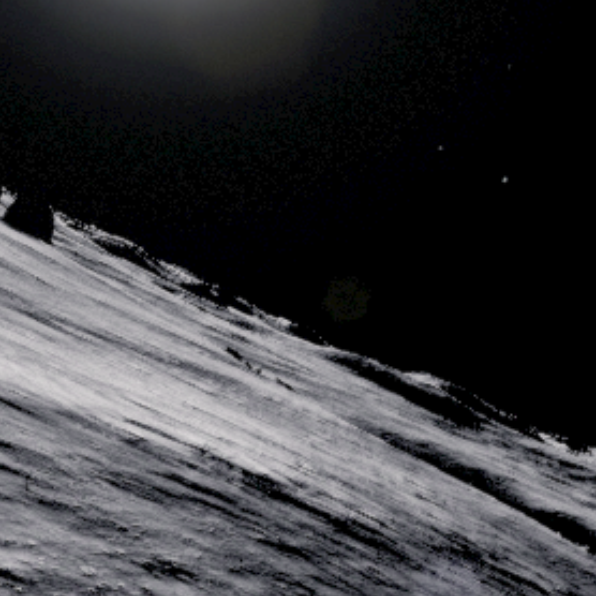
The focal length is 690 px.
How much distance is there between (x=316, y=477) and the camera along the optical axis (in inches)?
866

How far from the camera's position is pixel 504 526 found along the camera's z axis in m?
31.8

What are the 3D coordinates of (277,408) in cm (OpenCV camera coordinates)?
(-96, 617, 3653)

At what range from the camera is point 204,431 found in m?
21.1

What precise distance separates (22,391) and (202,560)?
7.53m

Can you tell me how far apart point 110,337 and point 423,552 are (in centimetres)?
2022

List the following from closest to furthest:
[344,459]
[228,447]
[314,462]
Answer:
[228,447] → [314,462] → [344,459]

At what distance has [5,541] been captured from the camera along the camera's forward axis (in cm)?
861

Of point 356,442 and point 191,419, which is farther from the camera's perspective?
point 356,442

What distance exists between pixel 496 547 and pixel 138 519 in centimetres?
1897

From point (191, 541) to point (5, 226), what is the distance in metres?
76.4

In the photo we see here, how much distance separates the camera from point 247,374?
49683 mm

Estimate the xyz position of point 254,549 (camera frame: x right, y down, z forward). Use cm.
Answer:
(-81, 476, 1235)

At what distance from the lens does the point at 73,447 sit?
13.7 m

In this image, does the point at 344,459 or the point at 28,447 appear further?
the point at 344,459

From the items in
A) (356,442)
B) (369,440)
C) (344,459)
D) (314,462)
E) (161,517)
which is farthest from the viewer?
(369,440)

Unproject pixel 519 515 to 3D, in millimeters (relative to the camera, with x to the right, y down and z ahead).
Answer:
(13647, 13471, 39107)

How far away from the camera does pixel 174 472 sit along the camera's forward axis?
15074 mm

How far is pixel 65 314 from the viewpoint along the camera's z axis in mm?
35321

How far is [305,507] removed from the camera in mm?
17456

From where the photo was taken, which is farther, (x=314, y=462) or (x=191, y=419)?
(x=314, y=462)

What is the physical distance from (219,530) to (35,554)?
14.9 feet

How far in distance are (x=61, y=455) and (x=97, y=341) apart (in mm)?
17978
